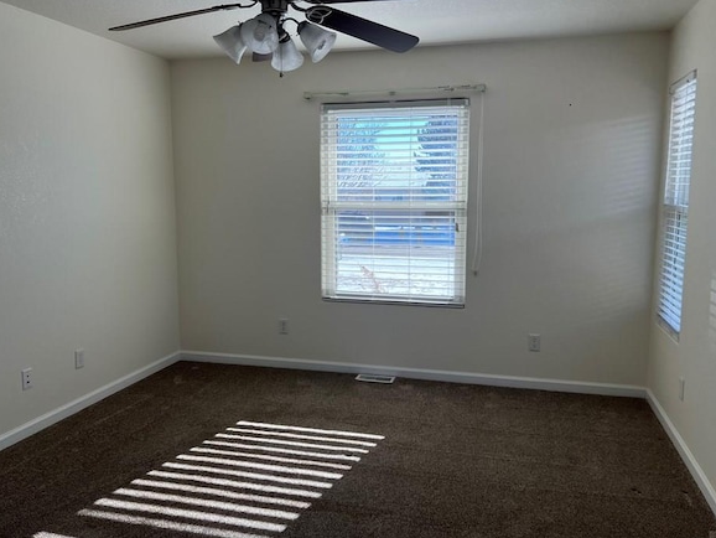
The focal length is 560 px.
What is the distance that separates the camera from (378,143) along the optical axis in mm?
4048

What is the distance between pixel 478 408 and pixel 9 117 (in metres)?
3.21

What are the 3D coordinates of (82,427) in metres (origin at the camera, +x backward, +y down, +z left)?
(-3.34, 0.94, 1.63)

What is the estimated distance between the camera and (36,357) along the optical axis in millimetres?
3258

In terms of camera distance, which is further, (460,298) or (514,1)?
(460,298)

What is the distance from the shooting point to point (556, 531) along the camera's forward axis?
2313 millimetres

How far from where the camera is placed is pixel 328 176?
4196mm

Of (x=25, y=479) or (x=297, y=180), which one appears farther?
(x=297, y=180)

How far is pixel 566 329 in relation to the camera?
153 inches

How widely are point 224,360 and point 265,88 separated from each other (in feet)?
7.08

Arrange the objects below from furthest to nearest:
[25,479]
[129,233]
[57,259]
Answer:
[129,233]
[57,259]
[25,479]

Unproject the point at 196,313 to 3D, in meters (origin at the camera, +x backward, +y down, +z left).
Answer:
(-4.60, 0.36, 1.32)

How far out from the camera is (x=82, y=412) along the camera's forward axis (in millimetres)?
3571

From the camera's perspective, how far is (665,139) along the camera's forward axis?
3.52m

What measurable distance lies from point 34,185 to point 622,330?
3778 millimetres

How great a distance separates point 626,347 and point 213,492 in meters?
2.79

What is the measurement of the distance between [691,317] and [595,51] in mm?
1833

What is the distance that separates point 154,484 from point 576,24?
3.43m

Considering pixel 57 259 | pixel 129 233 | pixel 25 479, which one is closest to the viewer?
pixel 25 479

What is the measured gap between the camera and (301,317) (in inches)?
173

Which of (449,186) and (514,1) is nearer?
(514,1)

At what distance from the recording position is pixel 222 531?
232cm

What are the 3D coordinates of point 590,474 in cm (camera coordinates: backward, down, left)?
(-277, 101, -115)
